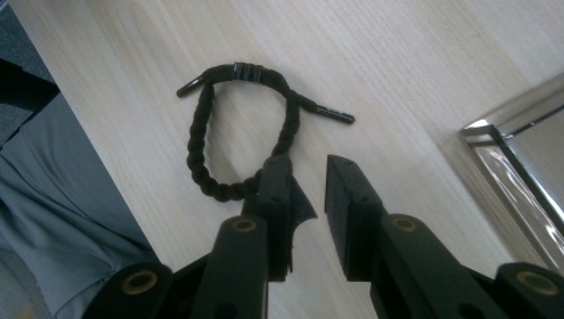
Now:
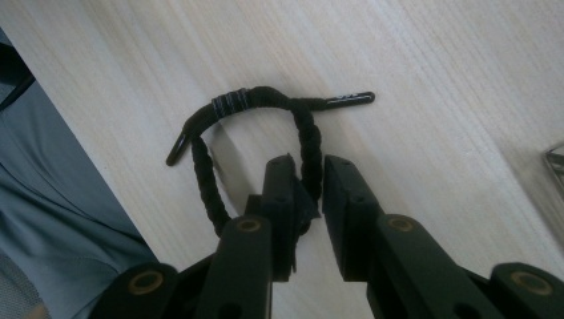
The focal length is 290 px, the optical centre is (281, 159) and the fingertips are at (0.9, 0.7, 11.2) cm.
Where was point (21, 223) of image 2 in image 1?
[28, 220]
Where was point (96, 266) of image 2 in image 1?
[92, 260]
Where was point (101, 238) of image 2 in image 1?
[99, 237]
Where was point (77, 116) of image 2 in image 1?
[88, 114]
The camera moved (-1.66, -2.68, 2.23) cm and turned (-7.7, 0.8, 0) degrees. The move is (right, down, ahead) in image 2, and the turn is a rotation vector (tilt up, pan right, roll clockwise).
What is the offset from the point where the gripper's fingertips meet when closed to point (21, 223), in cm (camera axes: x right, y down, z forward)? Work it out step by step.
Match in image 1: (28, 220)
Lens distortion: small
With the camera's turn undone = (28, 220) rotated by (7.7, -0.8, 0) degrees = (26, 181)
Disparity in y = 181 - 223 = -42 px
Pixels from centre = 181 - 159 = 22 px
Depth = (focal length * move down - pixels from centre * move ahead) / disparity = (290 * (-2.68) - 22 * 2.23) / (-42) = (-777.2 - 49.06) / (-42) = -826.26 / (-42) = 19.7 cm
Right of the camera = (x - centre x) * depth / focal length = (21 - 281) * 19.7 / 290 = -17.7 cm
Down from the camera = (y - centre y) * depth / focal length = (223 - 159) * 19.7 / 290 = 4.3 cm
Offset = (right, down, depth) - fingertips = (-17.7, 4.3, 19.7) - (0.9, 0.7, 11.2) = (-18.6, 3.6, 8.5) cm
Would closing now pinch that exact spot? no
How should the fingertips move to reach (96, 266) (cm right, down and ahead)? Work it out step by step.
Match in image 1: (92, 260)
Lens distortion: small
With the camera's turn undone = (92, 260) rotated by (7.7, -0.8, 0) degrees = (93, 219)
Disparity in y = 219 - 266 = -47 px
Pixels from centre = 219 - 159 = 60 px
Depth = (focal length * move down - pixels from centre * move ahead) / disparity = (290 * (-2.68) - 60 * 2.23) / (-47) = (-777.2 - 133.8) / (-47) = -911 / (-47) = 19.4 cm
Right of the camera: about -12.5 cm
Down from the camera: about 7.3 cm
Offset = (right, down, depth) - fingertips = (-12.5, 7.3, 19.4) - (0.9, 0.7, 11.2) = (-13.4, 6.6, 8.2) cm
Would closing now pinch that exact spot? no
